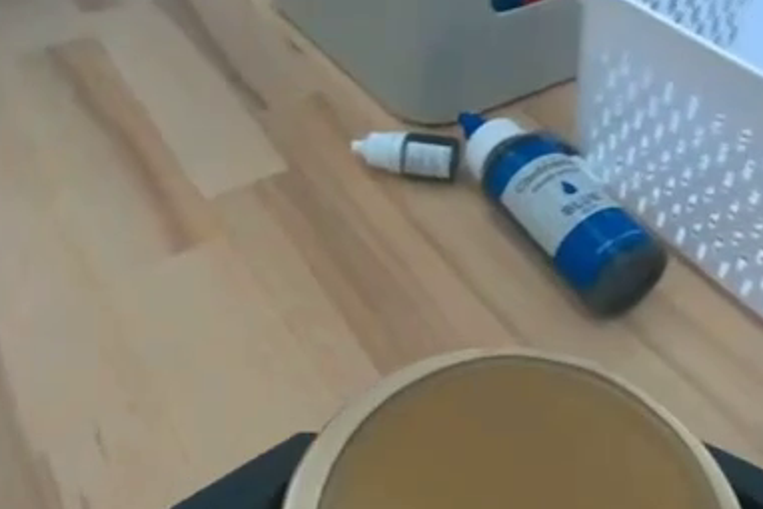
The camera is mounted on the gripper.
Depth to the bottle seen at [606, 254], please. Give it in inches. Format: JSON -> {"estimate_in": 8.7}
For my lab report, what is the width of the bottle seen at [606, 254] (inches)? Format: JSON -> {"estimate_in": 1.2}
